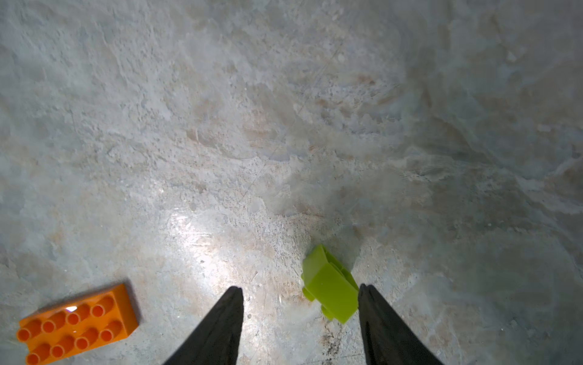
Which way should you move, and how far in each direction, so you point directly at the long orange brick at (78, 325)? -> Needs 14.4 centimetres to the left and 5.1 centimetres down to point at the long orange brick at (78, 325).
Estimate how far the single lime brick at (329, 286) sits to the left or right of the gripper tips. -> My estimate is 1.8 centimetres to the right.
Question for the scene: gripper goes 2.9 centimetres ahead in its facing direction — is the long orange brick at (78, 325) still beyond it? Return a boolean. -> False
